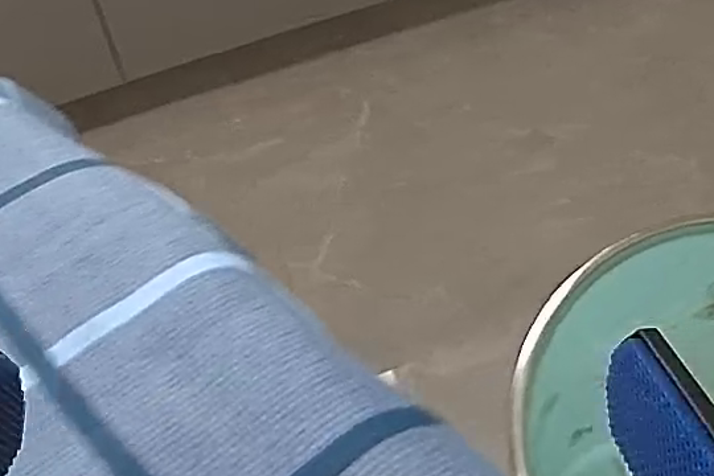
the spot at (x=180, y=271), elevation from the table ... 0 inches
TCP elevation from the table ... 4 inches
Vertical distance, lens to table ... 9 inches
